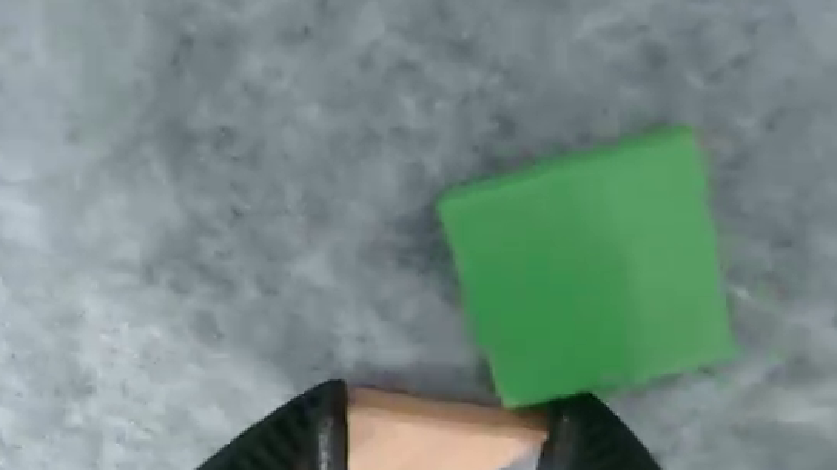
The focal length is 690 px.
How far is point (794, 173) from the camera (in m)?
0.093
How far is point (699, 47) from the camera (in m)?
0.089
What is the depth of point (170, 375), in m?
0.115
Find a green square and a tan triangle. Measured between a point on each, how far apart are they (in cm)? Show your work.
Green square: pixel (584, 253), depth ≈ 9.4 cm
Tan triangle: pixel (421, 453), depth ≈ 11.3 cm
Difference in the image plane ≈ 3.8 cm
Depth difference = 11.3 - 9.4 = 1.9 cm
Total distance = √(difference in the image plane² + depth difference²) = √(3.8² + 1.9²) = 4.2 cm
